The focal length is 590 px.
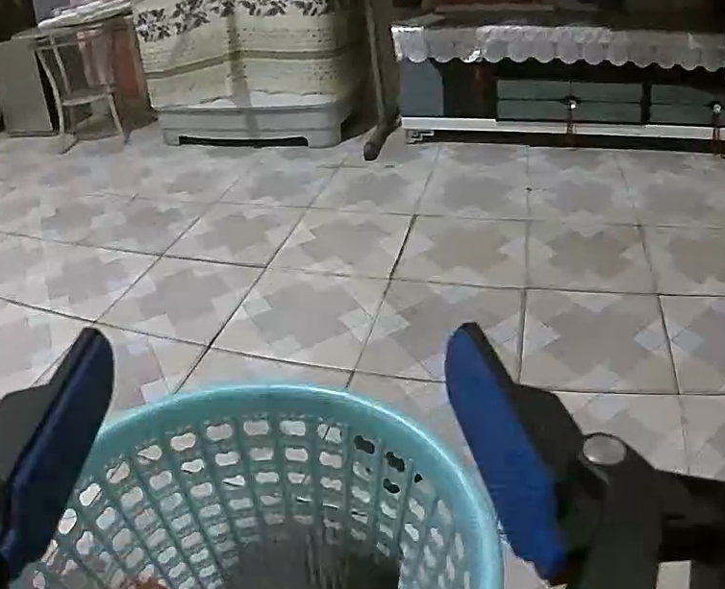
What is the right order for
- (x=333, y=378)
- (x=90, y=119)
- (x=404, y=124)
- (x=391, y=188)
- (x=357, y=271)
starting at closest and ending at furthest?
1. (x=333, y=378)
2. (x=357, y=271)
3. (x=391, y=188)
4. (x=404, y=124)
5. (x=90, y=119)

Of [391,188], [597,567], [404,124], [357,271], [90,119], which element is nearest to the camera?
[597,567]

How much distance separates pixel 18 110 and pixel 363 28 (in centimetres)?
180.6

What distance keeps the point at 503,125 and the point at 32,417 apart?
210.3cm

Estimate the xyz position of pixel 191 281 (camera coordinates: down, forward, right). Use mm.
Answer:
(-27, 1369, -404)

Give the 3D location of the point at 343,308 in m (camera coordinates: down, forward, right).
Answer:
(0.030, 1.251, -0.039)

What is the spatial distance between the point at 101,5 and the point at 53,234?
4.370 ft

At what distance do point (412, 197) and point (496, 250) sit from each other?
14.68 inches

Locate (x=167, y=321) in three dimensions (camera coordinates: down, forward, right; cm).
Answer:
(6.7, 123.7, -41.8)

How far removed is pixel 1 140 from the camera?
2589 millimetres

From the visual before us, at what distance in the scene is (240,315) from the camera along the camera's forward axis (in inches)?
48.99

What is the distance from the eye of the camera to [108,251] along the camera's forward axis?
152.1cm

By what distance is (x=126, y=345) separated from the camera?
116.9 cm

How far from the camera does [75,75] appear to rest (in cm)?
248.7

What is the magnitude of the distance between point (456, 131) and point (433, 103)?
0.442ft

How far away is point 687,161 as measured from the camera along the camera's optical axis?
5.652 ft

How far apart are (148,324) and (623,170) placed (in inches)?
56.67

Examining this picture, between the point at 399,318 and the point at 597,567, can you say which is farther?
the point at 399,318

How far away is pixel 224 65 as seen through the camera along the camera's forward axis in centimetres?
199.9

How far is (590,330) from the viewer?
1.11 m

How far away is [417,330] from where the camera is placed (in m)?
1.17

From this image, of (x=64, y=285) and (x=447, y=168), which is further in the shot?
(x=447, y=168)

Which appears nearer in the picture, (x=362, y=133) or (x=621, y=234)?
(x=621, y=234)
